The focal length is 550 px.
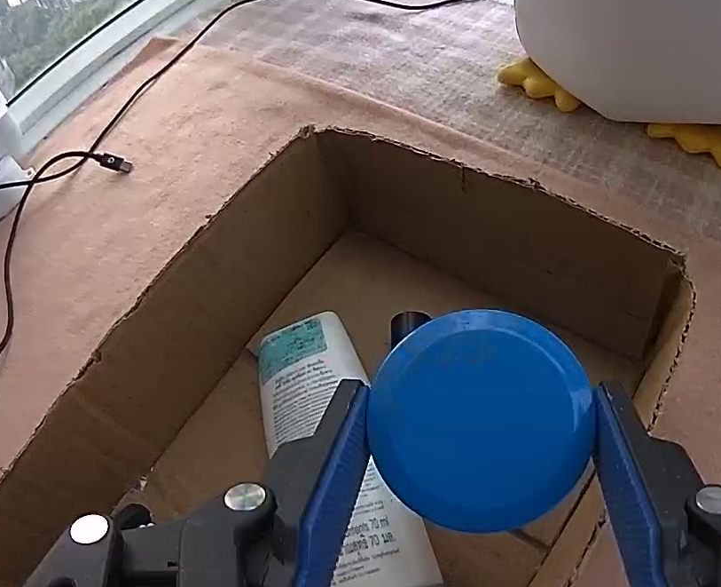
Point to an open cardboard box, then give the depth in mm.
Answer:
[513, 222], 190 mm

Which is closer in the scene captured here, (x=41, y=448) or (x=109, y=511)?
(x=41, y=448)

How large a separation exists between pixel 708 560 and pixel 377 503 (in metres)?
0.117

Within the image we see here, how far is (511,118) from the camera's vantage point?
0.295 metres

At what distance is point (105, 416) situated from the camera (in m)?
0.201

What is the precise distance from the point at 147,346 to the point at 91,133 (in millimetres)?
282

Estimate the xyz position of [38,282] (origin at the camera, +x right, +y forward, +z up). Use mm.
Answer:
(-217, 321, 3)

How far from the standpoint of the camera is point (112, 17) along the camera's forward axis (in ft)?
1.557

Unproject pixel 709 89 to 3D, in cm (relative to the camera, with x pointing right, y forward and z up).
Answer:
(17.1, 22.0, 10.2)

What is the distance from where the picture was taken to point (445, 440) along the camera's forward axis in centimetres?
10.9

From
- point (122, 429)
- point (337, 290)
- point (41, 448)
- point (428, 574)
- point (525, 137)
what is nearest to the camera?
point (428, 574)

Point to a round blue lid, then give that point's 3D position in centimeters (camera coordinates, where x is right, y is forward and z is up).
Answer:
(481, 422), at (2.4, 10.8, -2.6)

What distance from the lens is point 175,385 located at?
0.734 ft

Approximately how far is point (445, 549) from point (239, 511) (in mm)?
122

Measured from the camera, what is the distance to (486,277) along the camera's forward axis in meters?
0.221

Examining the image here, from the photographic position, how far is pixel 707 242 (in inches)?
8.53

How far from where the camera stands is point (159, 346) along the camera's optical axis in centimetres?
21.1

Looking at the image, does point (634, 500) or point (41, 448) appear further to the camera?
point (41, 448)

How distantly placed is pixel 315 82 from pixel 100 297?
0.638 feet
